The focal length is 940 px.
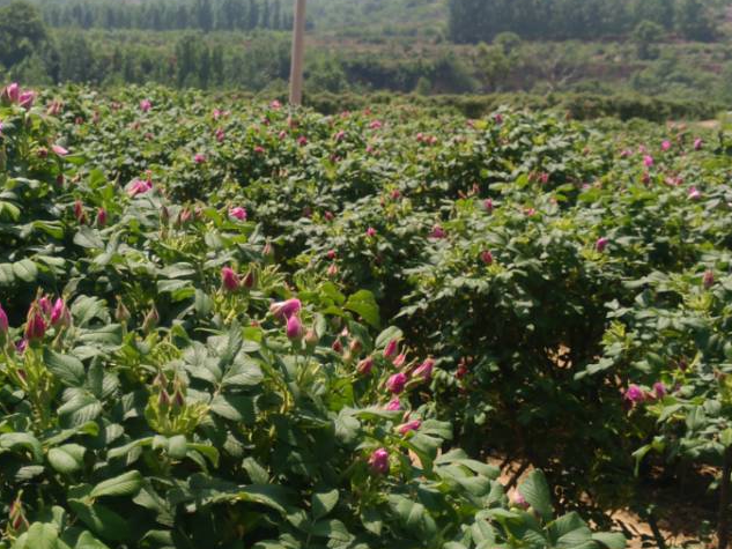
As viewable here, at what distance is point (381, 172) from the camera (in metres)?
5.98

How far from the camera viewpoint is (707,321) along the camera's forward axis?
3185 millimetres

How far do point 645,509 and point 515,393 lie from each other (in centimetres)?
63

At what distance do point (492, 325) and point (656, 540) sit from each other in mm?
999

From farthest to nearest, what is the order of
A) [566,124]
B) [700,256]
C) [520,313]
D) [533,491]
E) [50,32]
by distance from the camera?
[50,32]
[566,124]
[700,256]
[520,313]
[533,491]

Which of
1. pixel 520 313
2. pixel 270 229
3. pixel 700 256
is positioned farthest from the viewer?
pixel 270 229

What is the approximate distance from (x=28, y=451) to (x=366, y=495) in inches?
21.2

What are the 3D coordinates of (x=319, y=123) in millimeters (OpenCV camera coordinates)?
(-429, -1388, 8582)

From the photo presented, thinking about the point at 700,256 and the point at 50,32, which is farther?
the point at 50,32

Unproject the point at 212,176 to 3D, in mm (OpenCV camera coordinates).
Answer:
(-1132, -724, 6815)

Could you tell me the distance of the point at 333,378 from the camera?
1692 millimetres

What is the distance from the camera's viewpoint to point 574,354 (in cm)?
411

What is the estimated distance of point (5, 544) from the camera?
1.27m

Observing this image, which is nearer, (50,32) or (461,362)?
(461,362)

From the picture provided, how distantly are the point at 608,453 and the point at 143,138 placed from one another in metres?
5.43

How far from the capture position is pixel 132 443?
131 cm

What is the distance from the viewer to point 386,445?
63.6 inches

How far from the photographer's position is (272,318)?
192 centimetres

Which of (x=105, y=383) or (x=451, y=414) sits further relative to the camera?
(x=451, y=414)

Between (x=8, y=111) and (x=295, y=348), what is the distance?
1141 millimetres

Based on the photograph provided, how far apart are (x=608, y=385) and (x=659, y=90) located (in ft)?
253

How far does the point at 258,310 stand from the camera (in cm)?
201

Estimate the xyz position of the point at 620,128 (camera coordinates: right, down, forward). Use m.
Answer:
(6.46, -3.77, 25.23)
